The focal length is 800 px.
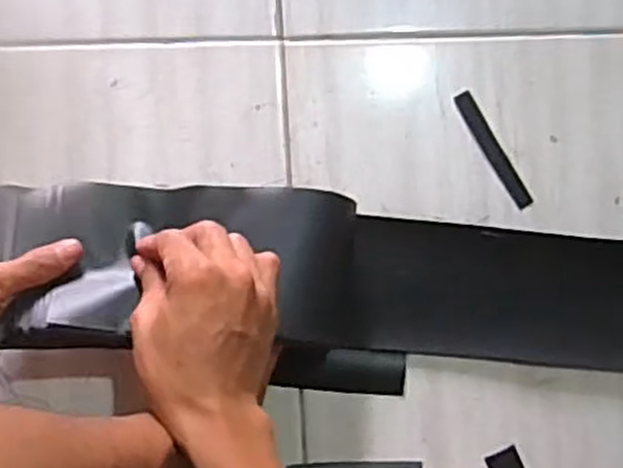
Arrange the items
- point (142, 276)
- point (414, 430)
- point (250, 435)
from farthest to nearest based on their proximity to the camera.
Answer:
point (414, 430) > point (142, 276) > point (250, 435)

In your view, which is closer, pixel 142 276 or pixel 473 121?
pixel 142 276

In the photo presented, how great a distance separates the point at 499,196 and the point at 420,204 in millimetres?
61

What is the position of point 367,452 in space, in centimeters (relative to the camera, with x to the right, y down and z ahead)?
(4.1, 16.0, 58.7)

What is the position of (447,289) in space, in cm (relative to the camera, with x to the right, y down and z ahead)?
(10.2, 4.1, 59.9)

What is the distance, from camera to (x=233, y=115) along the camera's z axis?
601mm

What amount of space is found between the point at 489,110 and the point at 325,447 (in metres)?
0.283

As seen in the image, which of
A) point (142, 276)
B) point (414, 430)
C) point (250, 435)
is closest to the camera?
point (250, 435)

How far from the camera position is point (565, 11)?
24.30 inches

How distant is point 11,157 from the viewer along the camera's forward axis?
0.585 metres

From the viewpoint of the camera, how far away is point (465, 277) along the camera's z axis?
602 mm

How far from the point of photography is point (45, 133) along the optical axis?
0.586m

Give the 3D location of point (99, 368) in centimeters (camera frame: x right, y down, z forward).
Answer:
(-15.3, 9.7, 58.1)

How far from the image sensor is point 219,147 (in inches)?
23.56

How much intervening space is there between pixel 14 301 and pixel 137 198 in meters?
0.099

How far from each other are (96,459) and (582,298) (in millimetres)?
418

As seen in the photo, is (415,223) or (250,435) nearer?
(250,435)

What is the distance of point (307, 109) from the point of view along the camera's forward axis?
1.982ft

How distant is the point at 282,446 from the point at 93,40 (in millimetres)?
329

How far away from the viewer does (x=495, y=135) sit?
611 mm

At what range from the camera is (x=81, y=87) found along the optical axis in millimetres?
589

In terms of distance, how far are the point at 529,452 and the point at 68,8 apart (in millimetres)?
475

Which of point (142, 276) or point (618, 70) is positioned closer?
point (142, 276)
